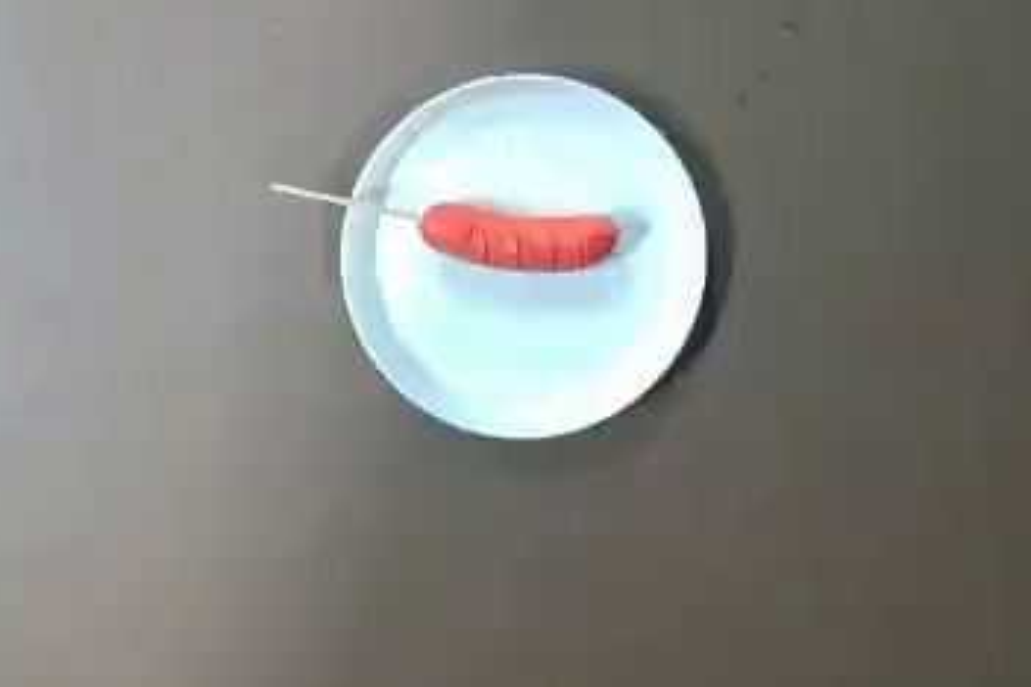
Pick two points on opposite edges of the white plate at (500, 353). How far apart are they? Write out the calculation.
Real size: about 18.4 cm
Opposite edges: (524, 74), (524, 435)
Size in the image = 435 - 74 = 361 px
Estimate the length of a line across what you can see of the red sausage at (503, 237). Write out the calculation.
Real size: about 9.7 cm
Opposite edges: (420, 231), (616, 247)
Size in the image = sqrt((616 - 420)^2 + (247 - 231)^2) = 197 px
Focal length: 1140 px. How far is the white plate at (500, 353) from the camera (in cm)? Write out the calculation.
Distance from the camera = focal length * real size / size in the image = 1140 * 18.4 / 361 = 58.1 cm
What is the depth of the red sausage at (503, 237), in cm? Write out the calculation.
Distance from the camera = focal length * real size / size in the image = 1140 * 9.7 / 197 = 56.1 cm
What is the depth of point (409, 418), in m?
0.608
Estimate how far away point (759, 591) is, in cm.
61.5
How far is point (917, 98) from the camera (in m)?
0.569
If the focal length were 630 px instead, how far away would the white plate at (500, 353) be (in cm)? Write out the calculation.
Distance from the camera = focal length * real size / size in the image = 630 * 18.4 / 361 = 32.1 cm
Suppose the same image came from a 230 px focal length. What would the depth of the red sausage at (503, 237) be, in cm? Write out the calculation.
Distance from the camera = focal length * real size / size in the image = 230 * 9.7 / 197 = 11.3 cm
